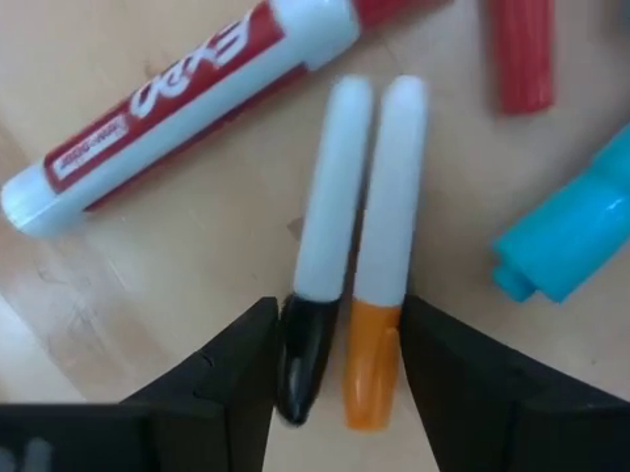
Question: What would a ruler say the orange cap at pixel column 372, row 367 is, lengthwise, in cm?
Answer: It's 3.1 centimetres long.

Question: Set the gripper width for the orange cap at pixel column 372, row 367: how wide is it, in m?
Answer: Close to 0.012 metres.

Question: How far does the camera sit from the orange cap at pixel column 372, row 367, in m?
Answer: About 0.098 metres from the camera.

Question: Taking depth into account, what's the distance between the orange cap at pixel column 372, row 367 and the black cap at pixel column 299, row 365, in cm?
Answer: ~1.7 centimetres

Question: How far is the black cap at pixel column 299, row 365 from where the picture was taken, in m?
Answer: Approximately 0.099 metres.

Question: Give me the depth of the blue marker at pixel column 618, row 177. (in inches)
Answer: 3.1 inches or so.

